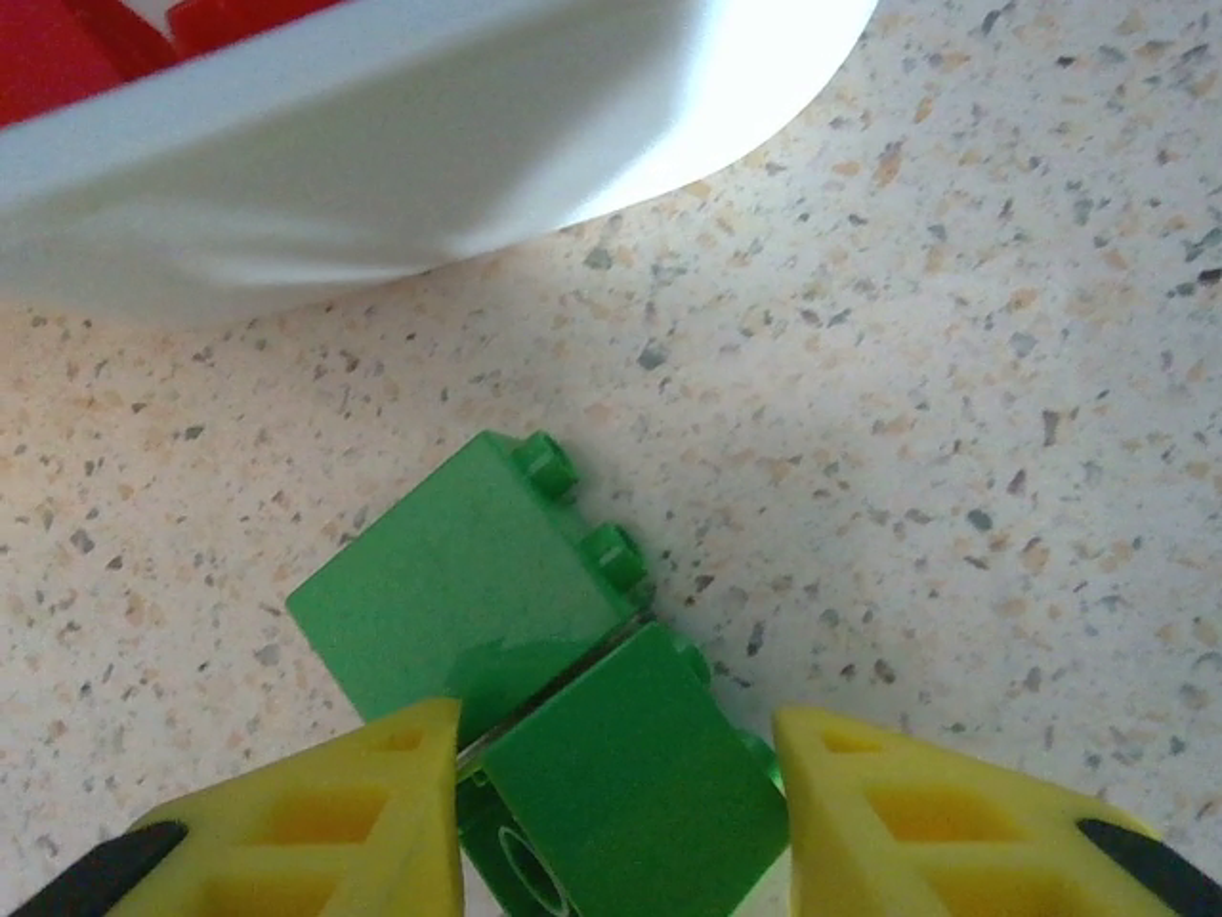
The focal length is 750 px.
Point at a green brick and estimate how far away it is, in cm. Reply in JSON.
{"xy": [482, 587], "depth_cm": 9.8}
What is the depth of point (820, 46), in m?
0.083
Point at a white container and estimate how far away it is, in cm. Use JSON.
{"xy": [375, 142], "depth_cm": 6.0}
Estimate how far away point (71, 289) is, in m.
0.080
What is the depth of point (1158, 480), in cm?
9.8
